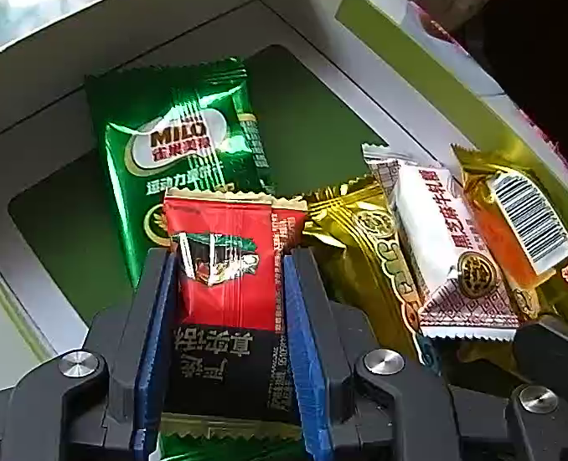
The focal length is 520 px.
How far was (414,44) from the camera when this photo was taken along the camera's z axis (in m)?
0.163

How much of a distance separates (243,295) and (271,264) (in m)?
0.011

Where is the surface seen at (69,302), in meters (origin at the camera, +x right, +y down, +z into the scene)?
(-0.058, 0.022, 0.134)

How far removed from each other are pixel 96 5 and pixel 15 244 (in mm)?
75

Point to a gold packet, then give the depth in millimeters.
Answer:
[357, 243], 142 millimeters

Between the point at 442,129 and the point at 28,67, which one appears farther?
the point at 442,129

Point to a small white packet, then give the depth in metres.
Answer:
[445,234], 0.144 metres

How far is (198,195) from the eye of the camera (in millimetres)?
136

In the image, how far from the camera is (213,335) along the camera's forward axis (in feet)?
0.375

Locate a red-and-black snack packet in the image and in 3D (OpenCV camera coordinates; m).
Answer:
(228, 286), at (-0.013, 0.013, 0.120)

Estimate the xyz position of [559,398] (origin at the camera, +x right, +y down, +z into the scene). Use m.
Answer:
(0.046, 0.030, 0.075)

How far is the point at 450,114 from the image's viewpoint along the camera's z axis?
171 millimetres

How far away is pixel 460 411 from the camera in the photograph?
0.080 metres

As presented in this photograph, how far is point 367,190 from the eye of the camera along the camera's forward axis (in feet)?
0.526

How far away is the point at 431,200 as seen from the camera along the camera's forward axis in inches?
6.06

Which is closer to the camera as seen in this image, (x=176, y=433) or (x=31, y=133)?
(x=176, y=433)

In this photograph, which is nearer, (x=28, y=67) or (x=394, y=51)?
(x=28, y=67)

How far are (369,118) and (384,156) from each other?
0.021 m

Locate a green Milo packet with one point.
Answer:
(182,144)

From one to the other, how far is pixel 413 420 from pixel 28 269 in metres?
0.111

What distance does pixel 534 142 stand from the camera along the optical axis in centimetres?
21.2
